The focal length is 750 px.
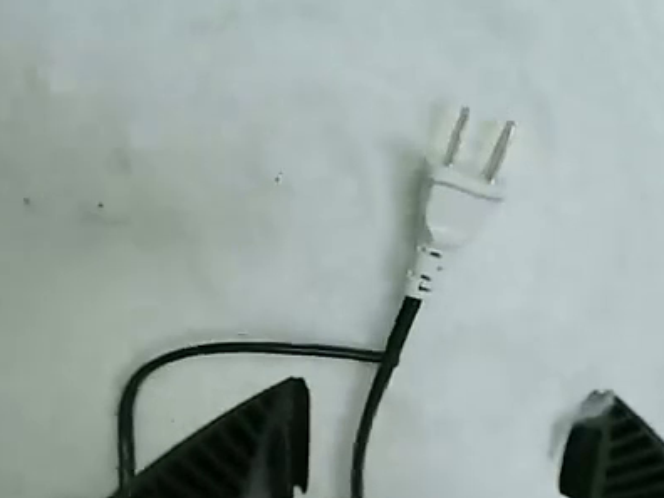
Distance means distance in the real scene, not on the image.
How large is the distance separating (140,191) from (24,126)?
0.118ft

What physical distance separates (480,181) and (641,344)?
2.72 inches

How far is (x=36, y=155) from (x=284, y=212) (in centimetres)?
7.2

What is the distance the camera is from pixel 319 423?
23.9cm

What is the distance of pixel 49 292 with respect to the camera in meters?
0.236

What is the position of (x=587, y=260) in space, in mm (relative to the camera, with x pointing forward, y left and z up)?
(214, -73, -3)

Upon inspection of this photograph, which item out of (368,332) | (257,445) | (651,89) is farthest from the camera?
(368,332)

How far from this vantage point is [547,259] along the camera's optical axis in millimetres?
215

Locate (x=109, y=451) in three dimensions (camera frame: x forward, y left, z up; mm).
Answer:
(251, 74, -68)

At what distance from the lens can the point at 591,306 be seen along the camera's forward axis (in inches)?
8.58

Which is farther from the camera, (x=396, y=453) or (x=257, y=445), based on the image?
(x=396, y=453)

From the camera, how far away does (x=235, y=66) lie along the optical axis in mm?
209

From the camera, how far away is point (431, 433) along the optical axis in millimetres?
236

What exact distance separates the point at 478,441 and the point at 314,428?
53 mm

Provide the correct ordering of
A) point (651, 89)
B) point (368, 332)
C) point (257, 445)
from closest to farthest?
point (257, 445) < point (651, 89) < point (368, 332)

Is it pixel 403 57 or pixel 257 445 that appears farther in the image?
pixel 403 57

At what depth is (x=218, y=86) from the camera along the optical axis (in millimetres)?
211

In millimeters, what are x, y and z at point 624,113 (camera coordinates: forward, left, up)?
(202, -78, 36)

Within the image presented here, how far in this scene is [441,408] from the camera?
233 mm

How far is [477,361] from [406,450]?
39mm

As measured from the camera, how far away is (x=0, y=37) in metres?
0.213

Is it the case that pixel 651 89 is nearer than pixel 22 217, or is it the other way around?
pixel 651 89
